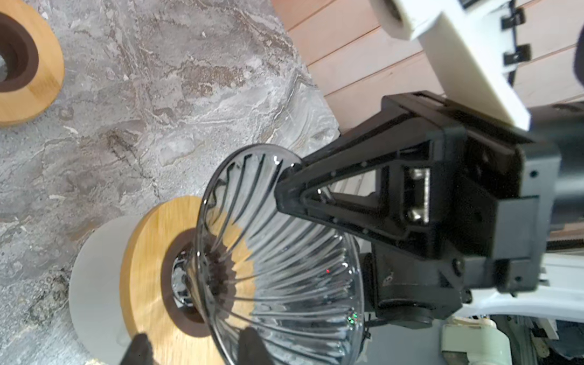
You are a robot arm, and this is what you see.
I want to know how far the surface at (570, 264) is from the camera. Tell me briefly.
Approximately 42.5 cm.
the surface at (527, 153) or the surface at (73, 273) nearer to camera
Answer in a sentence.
It looks like the surface at (527, 153) is nearer.
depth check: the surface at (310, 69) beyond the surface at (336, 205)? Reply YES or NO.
YES
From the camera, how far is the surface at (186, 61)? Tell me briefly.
39.2 cm from the camera.
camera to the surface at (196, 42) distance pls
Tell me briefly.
41.1 cm from the camera.
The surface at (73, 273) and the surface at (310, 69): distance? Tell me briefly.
Close to 56.6 cm.
